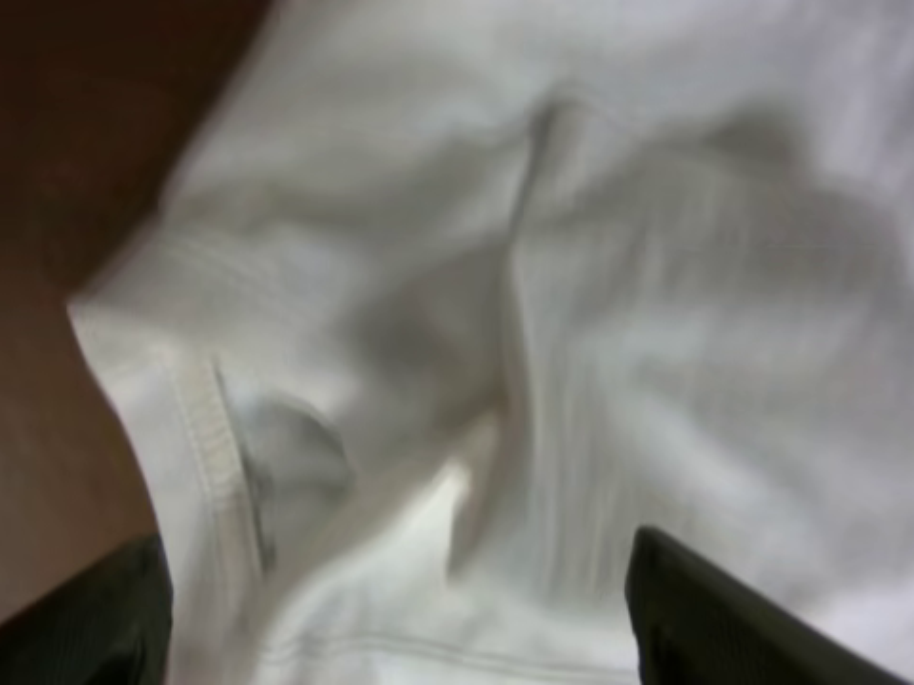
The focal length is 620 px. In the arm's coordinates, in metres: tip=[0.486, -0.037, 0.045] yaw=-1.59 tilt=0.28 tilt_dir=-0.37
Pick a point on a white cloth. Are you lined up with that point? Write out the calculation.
White cloth: pixel (564, 236)
Going straight down, the gripper lands at: (382, 459)
Offset right in the picture ≈ 0.038 m
Offset up in the picture ≈ 0.050 m
Picture right, in the arm's axes = (cos(yaw), sin(yaw)) = (cos(-1.59), sin(-1.59)) = (-0.019, -1.000)
Picture up, in the arm's axes = (-sin(yaw), cos(yaw)) = (1.000, -0.019)
Move = offset right * picture right + offset up * picture up = 0.038 * (-0.019, -1.000) + 0.050 * (1.000, -0.019) = (0.049, -0.039) m
Target = tip + move = (0.486, -0.037) + (0.049, -0.039) = (0.535, -0.076) m
Length of the move = sqrt(0.049^2 + (-0.039)^2) = 0.063 m
Lined up (within 0.02 m)? 0.063 >= 0.02, so no
